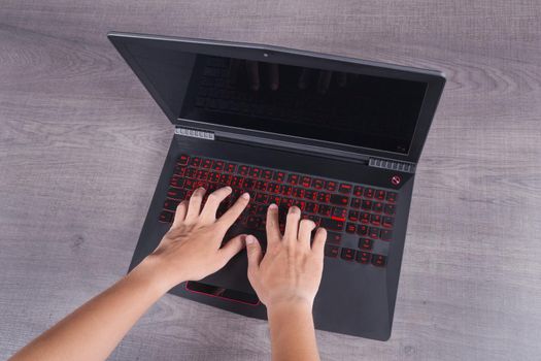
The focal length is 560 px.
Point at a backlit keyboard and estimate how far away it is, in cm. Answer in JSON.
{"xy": [292, 192], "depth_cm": 77.0}
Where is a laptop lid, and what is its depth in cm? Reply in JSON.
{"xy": [288, 94], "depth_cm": 69.2}
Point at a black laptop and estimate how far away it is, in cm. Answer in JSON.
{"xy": [291, 159], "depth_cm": 78.3}
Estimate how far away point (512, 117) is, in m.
0.782
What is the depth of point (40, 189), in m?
0.832
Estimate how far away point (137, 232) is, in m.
0.795
